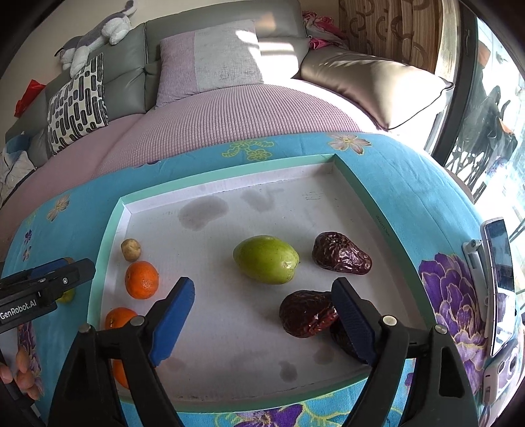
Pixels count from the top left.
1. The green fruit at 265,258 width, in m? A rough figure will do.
Approximately 0.05 m
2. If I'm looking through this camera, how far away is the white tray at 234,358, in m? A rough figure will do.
Approximately 0.13 m
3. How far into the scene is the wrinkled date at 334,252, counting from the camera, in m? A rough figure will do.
Approximately 0.15 m
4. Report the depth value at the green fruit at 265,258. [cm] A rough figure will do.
Approximately 15 cm
